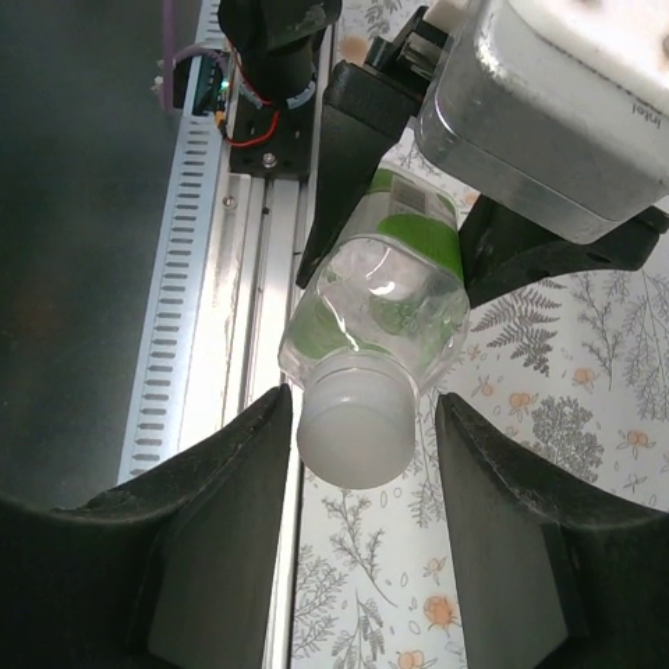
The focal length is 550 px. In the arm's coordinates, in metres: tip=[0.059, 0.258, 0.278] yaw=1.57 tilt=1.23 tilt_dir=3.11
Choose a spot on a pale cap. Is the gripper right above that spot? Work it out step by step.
Pale cap: pixel (356, 436)
Going straight down, the gripper lands at: (362, 402)
Offset right in the picture ≈ -0.002 m
Offset up in the picture ≈ -0.010 m
Picture right, in the arm's axes = (cos(yaw), sin(yaw)) = (cos(1.57), sin(1.57)) = (0.001, 1.000)
Picture up, in the arm's axes = (-sin(yaw), cos(yaw)) = (-1.000, 0.001)
Move = offset right · picture right + offset up · picture up = -0.002 · (0.001, 1.000) + (-0.010) · (-1.000, 0.001) = (0.010, -0.002) m
Target = tip + move = (0.059, 0.258) + (0.010, -0.002) = (0.069, 0.256) m
Length of the move = √(0.010² + (-0.002)²) = 0.010 m
Lined up (within 0.02 m)? 0.010 < 0.02, so yes
